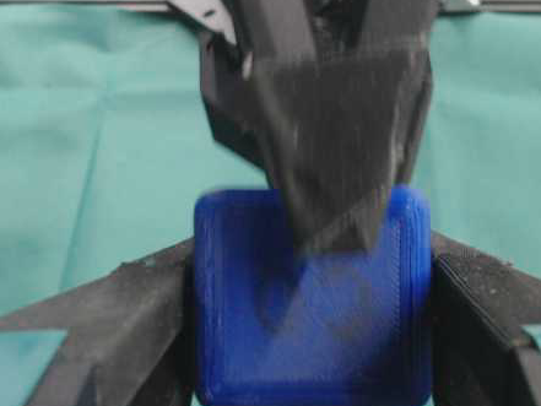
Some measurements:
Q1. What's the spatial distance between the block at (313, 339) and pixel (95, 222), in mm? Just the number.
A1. 375

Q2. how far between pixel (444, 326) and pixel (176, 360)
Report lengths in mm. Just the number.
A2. 49

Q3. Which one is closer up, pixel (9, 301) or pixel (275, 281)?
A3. pixel (275, 281)

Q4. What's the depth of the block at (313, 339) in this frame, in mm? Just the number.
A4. 144

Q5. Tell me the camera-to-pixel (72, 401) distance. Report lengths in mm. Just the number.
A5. 89

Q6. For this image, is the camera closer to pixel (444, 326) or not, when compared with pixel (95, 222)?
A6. Yes

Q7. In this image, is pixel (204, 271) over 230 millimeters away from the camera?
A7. No

